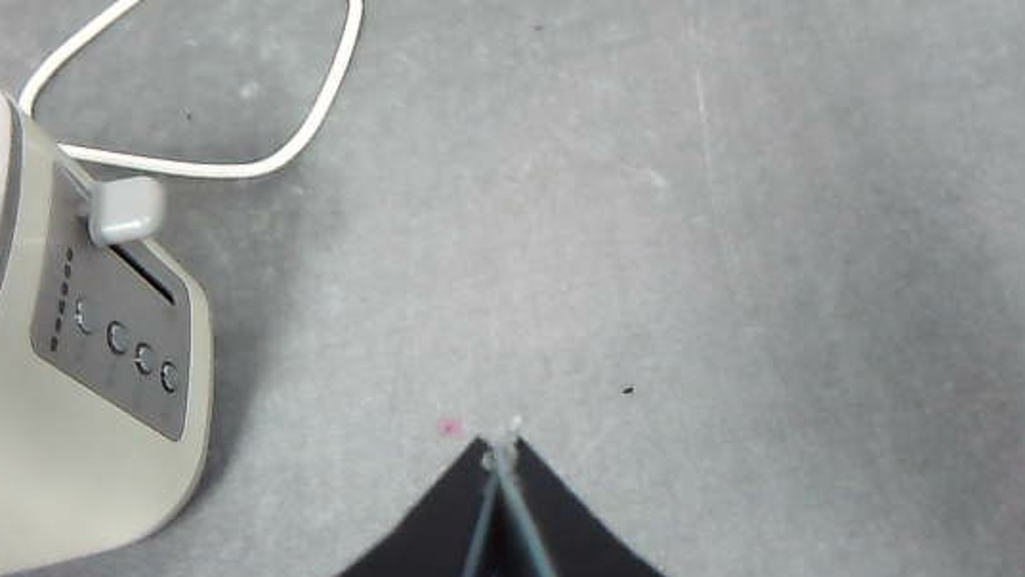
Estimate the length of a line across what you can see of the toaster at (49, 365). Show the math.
True span: about 18.6 cm
Edge pixels: (49, 136), (49, 562)
Span in pixels = 562 - 136 = 426 px
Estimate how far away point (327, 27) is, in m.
0.555
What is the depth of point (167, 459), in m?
0.376
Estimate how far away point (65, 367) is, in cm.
31.0
